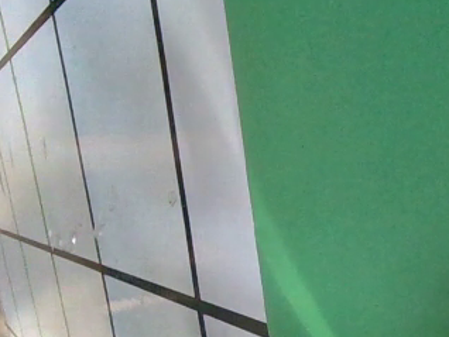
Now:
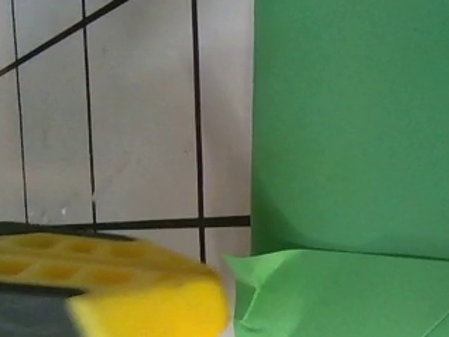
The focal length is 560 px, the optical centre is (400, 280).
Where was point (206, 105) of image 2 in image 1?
[185, 144]
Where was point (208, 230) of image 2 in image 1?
[208, 319]
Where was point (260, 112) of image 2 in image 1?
[249, 170]
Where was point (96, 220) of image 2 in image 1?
[102, 261]
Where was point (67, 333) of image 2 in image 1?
out of view
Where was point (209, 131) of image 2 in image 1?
[193, 184]
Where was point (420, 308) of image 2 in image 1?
out of view
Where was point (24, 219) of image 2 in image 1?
[46, 237]
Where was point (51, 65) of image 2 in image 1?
[35, 61]
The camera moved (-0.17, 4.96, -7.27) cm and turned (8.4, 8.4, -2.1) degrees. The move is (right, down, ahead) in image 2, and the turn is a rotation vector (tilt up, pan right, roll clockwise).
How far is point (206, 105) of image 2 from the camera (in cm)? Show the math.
In image 1: (185, 144)
Lens distortion: small
With the camera's turn undone = (185, 144) rotated by (-8.4, -8.4, 2.1) degrees = (96, 213)
Parallax in x = 96 - 206 = -110 px
Pixels from centre = 96 - 400 = -304 px
Depth = (focal length × move right - pixels from centre × move ahead) / parallax = (560 × (-0.17) - (-304) × (-7.27)) / (-110) = (-95.2 - 2210.08) / (-110) = -2305.28 / (-110) = 21.0 cm
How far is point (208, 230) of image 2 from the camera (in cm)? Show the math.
In image 1: (208, 319)
Lens distortion: small
With the camera's turn undone = (208, 319) rotated by (-8.4, -8.4, 2.1) degrees = (102, 399)
Parallax in y = 399 - 230 = 169 px
Pixels from centre = 399 - 280 = 119 px
Depth = (focal length × move down - pixels from centre × move ahead) / parallax = (560 × 4.96 - 119 × (-7.27)) / 169 = (2777.6 - (-865.13)) / 169 = 3642.73 / 169 = 21.6 cm
